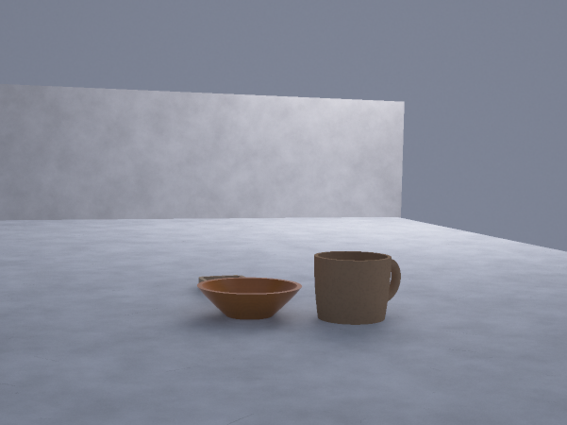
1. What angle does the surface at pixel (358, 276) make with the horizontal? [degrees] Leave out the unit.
88
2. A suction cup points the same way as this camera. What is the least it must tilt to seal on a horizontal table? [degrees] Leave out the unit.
85
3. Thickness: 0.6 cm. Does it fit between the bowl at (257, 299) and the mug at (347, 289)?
Yep.
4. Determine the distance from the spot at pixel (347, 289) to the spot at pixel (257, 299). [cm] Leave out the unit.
8.4
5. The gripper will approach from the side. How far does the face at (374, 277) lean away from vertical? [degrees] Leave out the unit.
2
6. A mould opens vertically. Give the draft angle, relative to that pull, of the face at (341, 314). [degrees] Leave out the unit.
7
